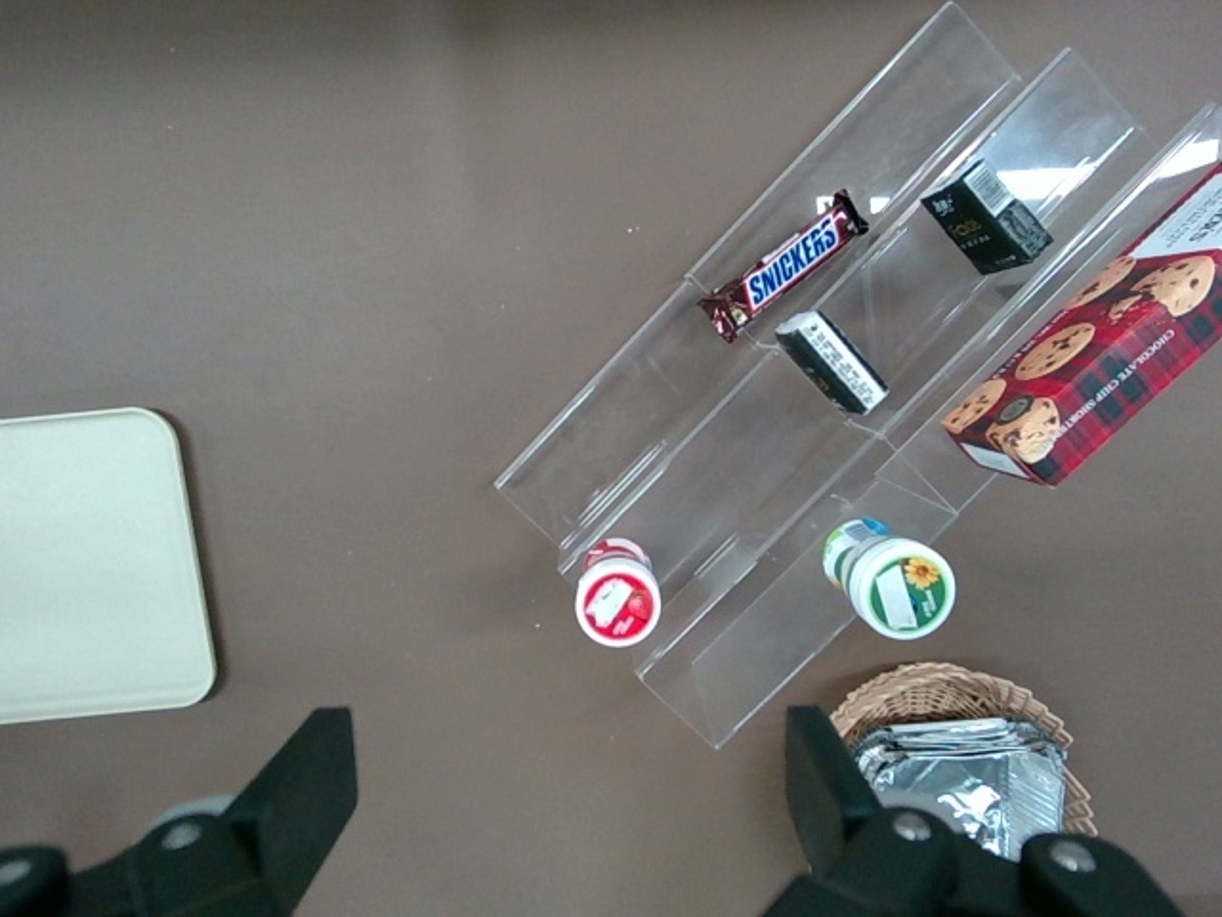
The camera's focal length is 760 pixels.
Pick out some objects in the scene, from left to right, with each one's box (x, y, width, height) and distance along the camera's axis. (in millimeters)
chocolate bar: [701, 191, 168, 151]; 518 mm
round wicker basket: [831, 663, 267, 174]; 624 mm
small black box: [922, 160, 130, 113]; 456 mm

